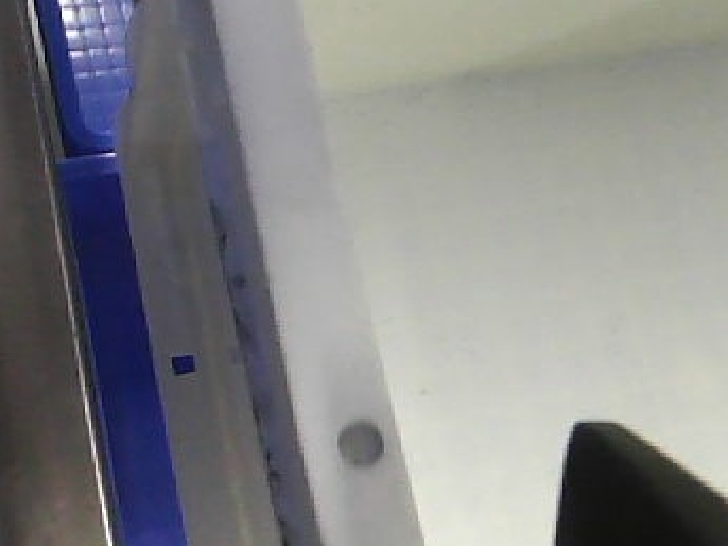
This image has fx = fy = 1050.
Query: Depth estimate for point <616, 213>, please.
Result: Roughly 412 millimeters.
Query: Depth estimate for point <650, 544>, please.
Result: Roughly 103 millimeters.
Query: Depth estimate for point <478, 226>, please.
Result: Roughly 396 millimeters.
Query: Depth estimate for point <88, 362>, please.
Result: Roughly 362 millimeters.
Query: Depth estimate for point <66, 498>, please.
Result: Roughly 337 millimeters.
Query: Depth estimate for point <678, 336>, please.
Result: Roughly 408 millimeters.
